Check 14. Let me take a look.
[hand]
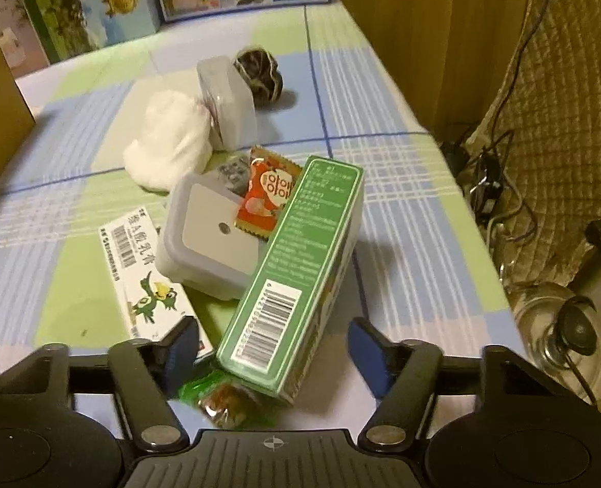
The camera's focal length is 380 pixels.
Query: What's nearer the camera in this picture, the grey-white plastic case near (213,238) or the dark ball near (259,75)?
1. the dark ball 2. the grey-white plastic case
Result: 2.
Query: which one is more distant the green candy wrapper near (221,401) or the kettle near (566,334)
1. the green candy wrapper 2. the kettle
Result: 2.
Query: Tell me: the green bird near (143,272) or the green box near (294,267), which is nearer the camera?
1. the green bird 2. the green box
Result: 2.
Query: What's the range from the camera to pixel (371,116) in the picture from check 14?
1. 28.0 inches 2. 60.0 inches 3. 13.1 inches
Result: 3.
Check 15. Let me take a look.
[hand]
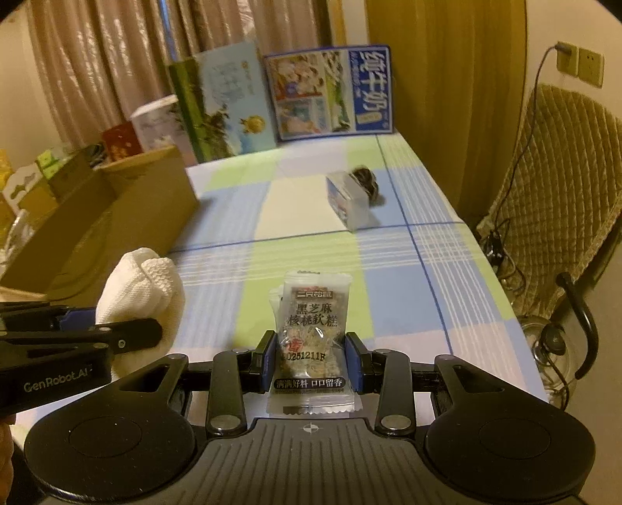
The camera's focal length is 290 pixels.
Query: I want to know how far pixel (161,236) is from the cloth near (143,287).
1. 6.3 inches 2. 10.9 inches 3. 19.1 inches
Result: 2.
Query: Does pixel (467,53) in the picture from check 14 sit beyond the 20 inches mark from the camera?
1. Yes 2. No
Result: 1.
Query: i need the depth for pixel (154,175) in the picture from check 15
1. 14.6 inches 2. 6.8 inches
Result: 1.
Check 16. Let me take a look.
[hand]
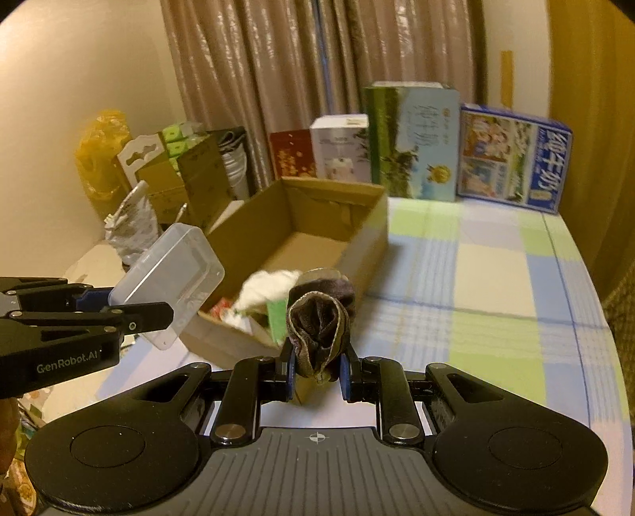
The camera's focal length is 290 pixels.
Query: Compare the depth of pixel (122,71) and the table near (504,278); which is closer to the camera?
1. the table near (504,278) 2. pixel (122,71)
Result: 1.
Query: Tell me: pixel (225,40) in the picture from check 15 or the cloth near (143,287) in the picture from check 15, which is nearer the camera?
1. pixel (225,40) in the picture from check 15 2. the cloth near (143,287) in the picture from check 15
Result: 2.
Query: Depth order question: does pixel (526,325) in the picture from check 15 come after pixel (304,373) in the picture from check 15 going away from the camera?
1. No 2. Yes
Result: 2.
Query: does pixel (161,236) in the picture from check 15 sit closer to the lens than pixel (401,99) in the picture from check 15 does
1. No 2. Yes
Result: 2.
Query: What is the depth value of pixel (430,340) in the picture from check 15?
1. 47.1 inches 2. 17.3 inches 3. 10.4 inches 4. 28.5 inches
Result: 3.
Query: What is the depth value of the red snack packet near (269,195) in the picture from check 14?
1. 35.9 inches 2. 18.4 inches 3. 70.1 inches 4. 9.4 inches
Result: 4.
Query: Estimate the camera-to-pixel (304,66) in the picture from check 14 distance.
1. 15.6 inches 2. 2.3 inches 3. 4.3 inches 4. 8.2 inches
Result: 1.
